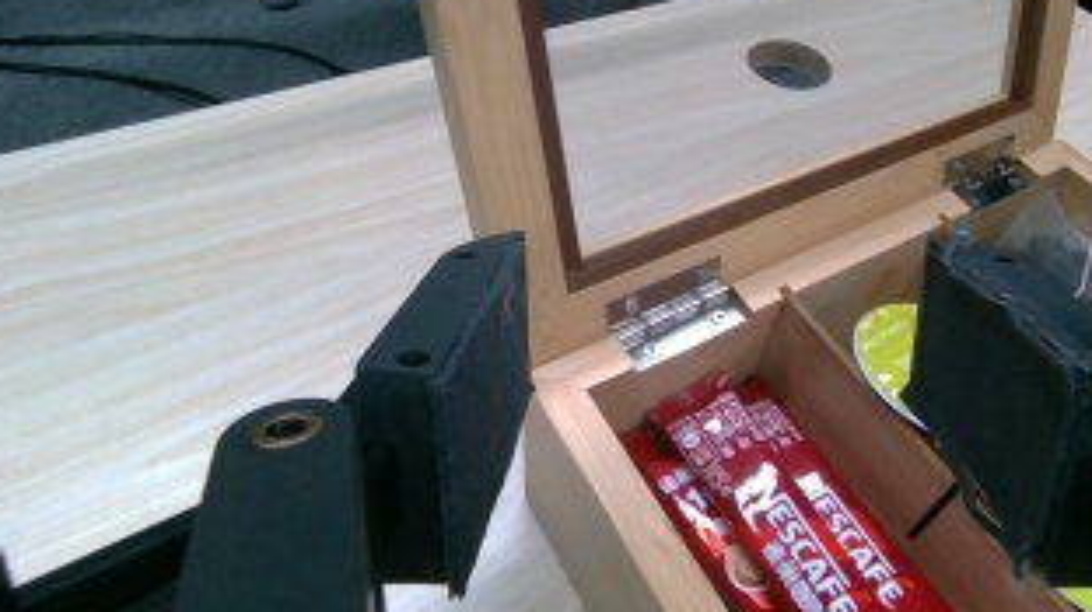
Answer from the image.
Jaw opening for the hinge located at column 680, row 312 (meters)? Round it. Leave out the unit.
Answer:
0.02
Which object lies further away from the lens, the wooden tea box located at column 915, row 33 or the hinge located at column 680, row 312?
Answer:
wooden tea box
